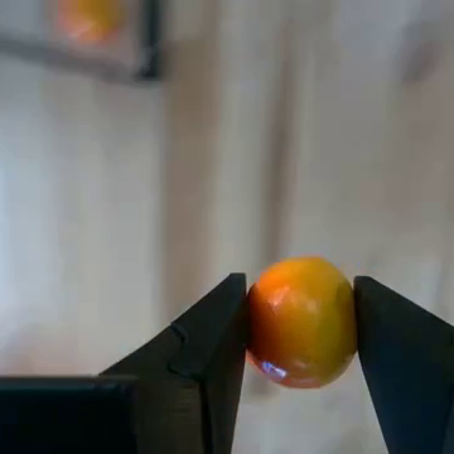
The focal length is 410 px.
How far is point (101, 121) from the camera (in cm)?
26.7
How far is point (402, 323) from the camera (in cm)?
7.7
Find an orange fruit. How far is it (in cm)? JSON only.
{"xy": [303, 342], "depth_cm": 9.1}
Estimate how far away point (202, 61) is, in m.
0.243
